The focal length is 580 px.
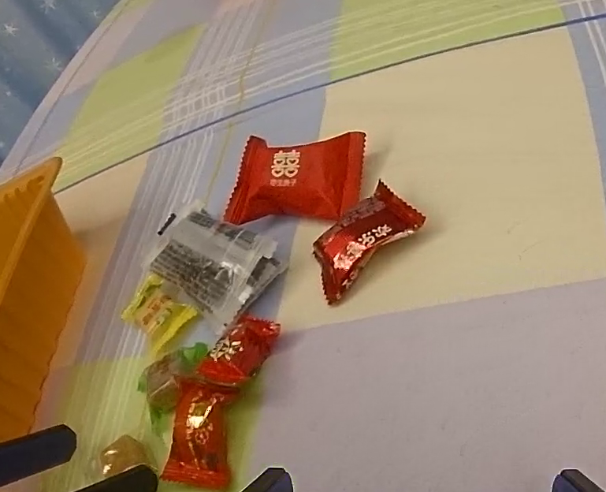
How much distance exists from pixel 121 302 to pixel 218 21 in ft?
0.996

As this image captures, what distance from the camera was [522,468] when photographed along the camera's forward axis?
0.563 ft

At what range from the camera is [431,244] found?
246mm

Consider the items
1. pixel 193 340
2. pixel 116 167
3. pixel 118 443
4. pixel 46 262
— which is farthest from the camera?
pixel 116 167

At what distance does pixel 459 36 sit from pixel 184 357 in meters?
0.235

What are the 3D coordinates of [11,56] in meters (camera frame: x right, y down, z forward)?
(-0.573, -0.377, 0.999)

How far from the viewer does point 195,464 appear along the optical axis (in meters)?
0.232

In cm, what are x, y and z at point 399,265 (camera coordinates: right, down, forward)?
(4.1, 0.8, 24.9)

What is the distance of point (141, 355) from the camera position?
0.302 meters

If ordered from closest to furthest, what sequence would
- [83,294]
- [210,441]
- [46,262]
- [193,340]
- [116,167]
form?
1. [210,441]
2. [193,340]
3. [46,262]
4. [83,294]
5. [116,167]

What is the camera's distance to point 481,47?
312 millimetres

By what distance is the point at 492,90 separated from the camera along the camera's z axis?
0.287 meters

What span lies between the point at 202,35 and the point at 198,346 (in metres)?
0.346

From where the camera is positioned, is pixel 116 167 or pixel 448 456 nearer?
pixel 448 456

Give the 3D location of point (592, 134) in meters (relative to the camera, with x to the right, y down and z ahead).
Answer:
(0.126, -0.054, 0.238)

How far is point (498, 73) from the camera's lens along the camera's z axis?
0.293 m

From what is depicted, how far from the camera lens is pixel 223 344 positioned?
0.802 feet

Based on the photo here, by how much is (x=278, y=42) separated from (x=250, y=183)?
0.180 meters

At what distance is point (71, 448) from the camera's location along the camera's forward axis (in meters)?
0.260

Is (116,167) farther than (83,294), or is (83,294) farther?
(116,167)

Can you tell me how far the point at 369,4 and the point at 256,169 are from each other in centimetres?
18.7

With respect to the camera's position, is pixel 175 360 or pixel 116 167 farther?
pixel 116 167

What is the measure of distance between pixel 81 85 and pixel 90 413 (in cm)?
44.4
